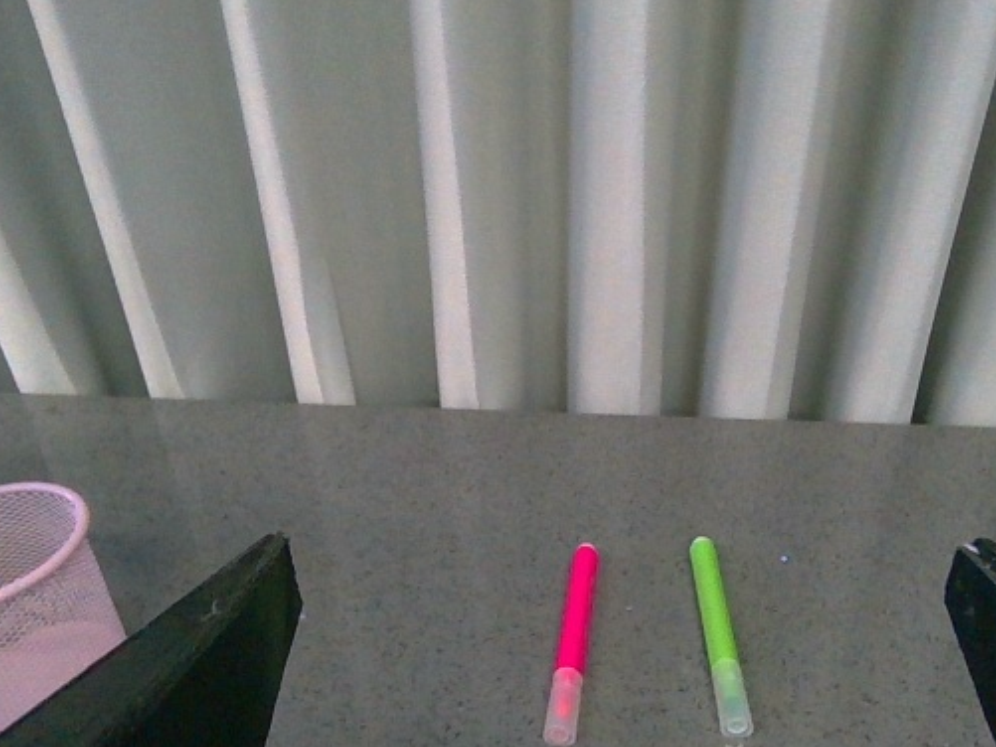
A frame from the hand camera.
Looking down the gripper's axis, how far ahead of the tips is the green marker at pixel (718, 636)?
Still 22.5 centimetres.

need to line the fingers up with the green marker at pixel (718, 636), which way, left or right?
From what I can see, right.

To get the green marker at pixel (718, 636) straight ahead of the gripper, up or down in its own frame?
Shift down.

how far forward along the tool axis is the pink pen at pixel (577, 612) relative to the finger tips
Approx. 24.1 centimetres.

